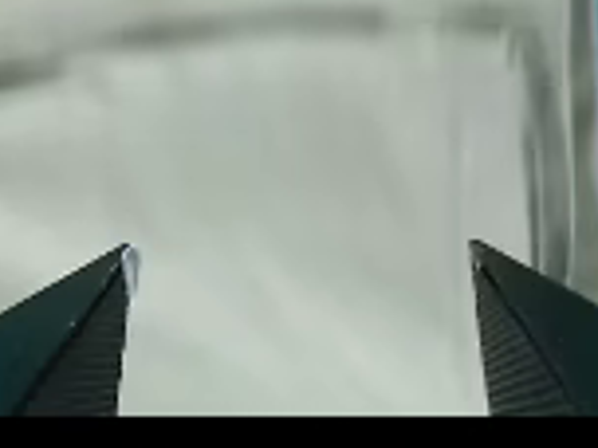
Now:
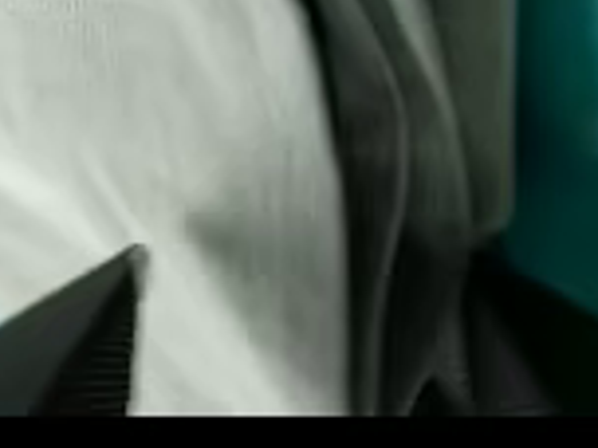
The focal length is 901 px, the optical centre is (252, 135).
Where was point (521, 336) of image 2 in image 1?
on the gripper
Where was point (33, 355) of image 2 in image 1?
on the gripper
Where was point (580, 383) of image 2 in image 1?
on the gripper
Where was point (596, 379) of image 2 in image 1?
on the gripper
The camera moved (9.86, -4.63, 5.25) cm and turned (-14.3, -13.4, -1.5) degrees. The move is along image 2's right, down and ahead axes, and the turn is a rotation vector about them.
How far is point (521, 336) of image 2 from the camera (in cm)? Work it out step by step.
In image 1: it moves with the camera, so can't triangulate
Depth: about 12.8 cm
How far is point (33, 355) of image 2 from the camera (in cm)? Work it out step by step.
In image 1: it moves with the camera, so can't triangulate
Depth: about 12.0 cm
